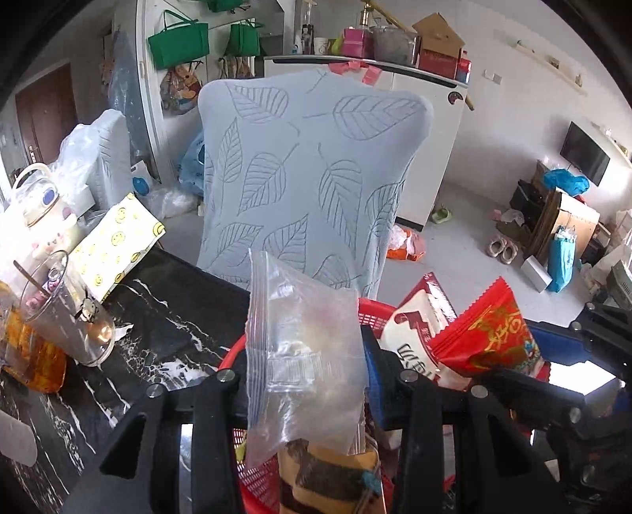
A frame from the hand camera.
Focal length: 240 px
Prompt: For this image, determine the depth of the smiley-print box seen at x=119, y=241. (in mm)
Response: approx. 243 millimetres

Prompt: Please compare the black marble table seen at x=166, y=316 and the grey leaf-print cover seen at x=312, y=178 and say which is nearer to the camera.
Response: the black marble table

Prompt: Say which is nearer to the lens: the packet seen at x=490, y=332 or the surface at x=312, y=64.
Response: the packet seen at x=490, y=332

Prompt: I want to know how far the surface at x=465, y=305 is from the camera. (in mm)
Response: approx. 1148 millimetres

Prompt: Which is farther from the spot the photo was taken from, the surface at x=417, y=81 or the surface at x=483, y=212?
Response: the surface at x=483, y=212

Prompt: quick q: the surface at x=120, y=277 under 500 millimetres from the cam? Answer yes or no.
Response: yes

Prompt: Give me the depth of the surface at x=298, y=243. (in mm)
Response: approx. 453 millimetres

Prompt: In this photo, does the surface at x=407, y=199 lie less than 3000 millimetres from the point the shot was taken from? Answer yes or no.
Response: yes

